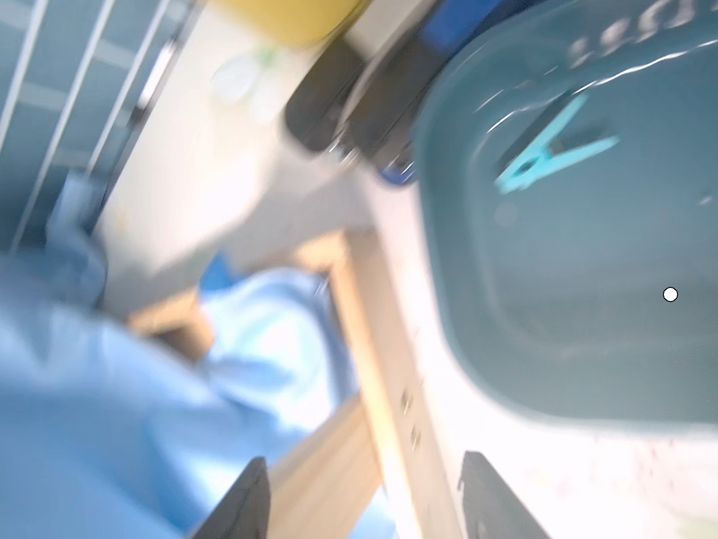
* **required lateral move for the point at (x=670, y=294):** Right.
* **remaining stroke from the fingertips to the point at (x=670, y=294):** 0.09 metres.
